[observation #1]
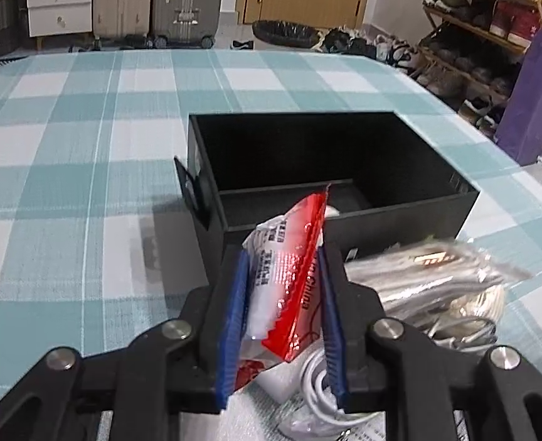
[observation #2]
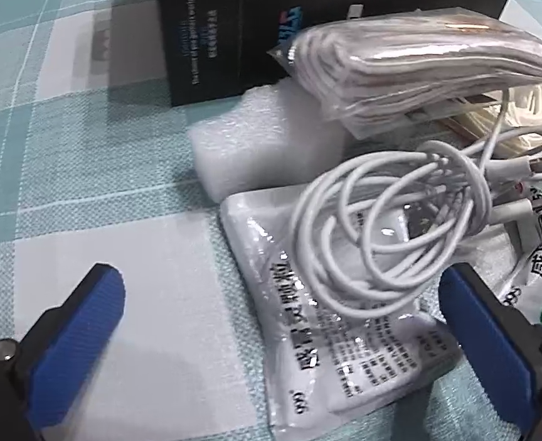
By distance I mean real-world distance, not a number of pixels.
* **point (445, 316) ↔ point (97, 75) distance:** 17.9 centimetres
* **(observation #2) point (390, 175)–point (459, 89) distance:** 3.8 centimetres
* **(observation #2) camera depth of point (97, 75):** 16.4 centimetres
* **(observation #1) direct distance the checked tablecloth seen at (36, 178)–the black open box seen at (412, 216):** 29.6 centimetres
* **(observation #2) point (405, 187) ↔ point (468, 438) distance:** 8.9 centimetres
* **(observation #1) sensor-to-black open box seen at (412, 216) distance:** 22.0 centimetres
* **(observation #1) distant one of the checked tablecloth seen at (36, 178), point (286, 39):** point (286, 39)
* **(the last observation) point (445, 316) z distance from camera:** 10.8 centimetres
